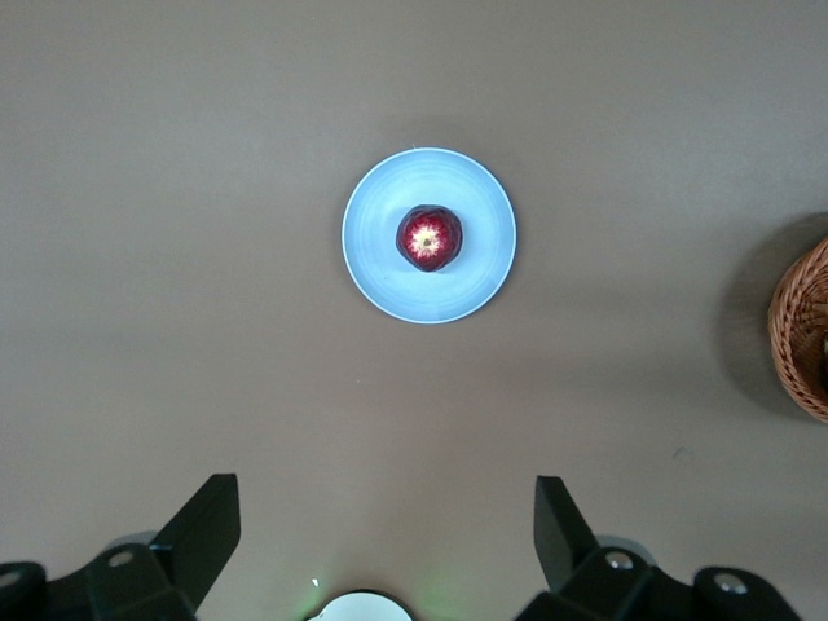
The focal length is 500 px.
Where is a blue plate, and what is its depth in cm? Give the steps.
Position in the image: (415, 177)
Edge pixels: (429, 148), (429, 322)
Apparent size = 322 - 148 = 174 px
Actual size ≈ 20.0 cm
Depth = focal length * actual size / apparent size = 500 * 20.0 / 174 = 57.5 cm
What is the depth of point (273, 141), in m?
0.59
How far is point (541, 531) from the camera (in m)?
0.14
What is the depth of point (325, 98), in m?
0.57
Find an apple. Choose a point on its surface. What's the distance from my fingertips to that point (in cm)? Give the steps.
Where the fingertips would meet: at (386, 505), depth ≈ 16.4 cm
Apple: at (430, 233), depth ≈ 51.5 cm
Ahead = object depth - fingertip depth = 51.5 - 16.4 = 35.1 cm
Right of the fingertips ≈ 2.3 cm
Down from the fingertips ≈ -14.7 cm
Distance = sqrt(ahead^2 + right^2 + down^2) = sqrt(35.1^2 + 2.3^2 + (-14.7)^2) = 38.1 cm
